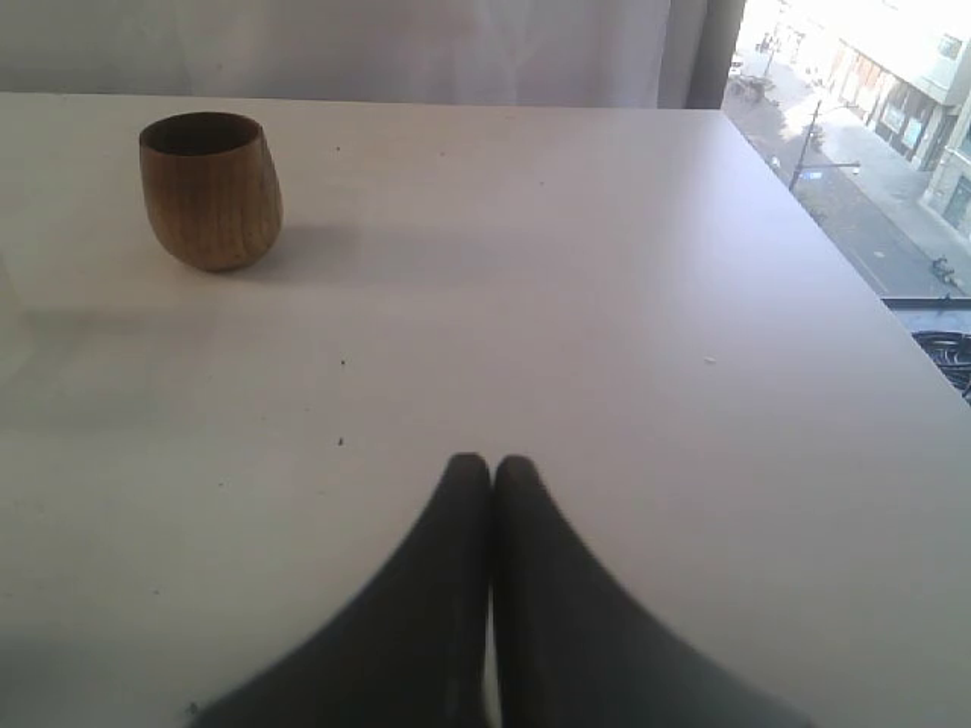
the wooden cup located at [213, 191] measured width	7.7 centimeters
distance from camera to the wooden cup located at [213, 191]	41.8 centimeters
